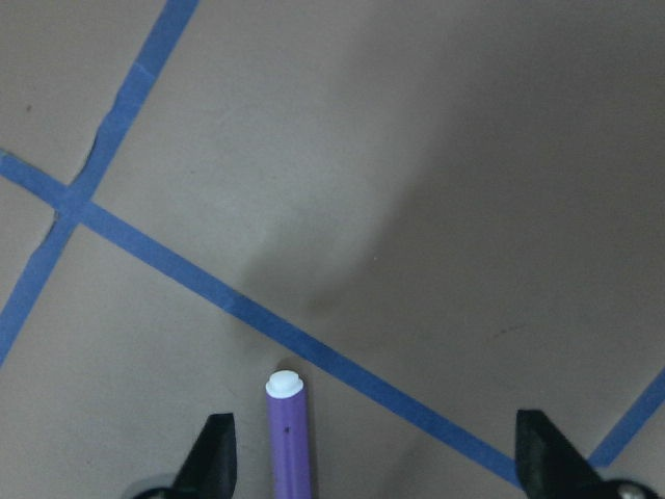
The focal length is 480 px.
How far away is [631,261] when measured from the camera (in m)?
0.188

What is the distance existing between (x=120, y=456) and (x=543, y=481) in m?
0.173

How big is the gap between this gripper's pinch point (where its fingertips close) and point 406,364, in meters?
0.043

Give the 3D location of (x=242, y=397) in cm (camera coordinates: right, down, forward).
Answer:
(-3.9, 6.2, 20.3)

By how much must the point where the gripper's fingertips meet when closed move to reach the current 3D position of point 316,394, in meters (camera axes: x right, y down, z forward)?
(-0.020, 0.003, 0.042)

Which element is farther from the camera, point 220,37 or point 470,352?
point 470,352

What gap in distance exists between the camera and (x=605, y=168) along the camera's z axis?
0.180m

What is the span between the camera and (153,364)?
200mm

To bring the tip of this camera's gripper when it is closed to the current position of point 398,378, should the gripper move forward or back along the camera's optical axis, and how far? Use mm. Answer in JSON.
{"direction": "forward", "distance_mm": 40}

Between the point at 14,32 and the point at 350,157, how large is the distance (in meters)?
0.130

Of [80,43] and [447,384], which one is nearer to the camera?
[80,43]

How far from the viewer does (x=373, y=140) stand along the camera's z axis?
18.0 cm

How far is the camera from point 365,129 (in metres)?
0.179

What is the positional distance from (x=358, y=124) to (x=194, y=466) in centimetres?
12.5

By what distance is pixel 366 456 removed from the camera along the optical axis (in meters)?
0.208

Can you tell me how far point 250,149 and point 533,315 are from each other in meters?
0.129

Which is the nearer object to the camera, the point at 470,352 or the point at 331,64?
the point at 331,64

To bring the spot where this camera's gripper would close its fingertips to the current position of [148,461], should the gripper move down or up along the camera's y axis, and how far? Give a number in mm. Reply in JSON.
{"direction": "down", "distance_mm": 34}

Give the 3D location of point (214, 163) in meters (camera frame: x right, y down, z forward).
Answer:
(-0.046, -0.033, 0.182)

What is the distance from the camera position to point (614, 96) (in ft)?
0.574

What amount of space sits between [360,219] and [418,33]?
70mm

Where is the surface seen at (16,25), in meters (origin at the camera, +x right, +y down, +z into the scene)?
(-0.115, -0.082, 0.173)

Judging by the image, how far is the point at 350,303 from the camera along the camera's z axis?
0.193 metres

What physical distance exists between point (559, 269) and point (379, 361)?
0.080 metres

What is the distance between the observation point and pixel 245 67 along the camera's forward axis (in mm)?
175
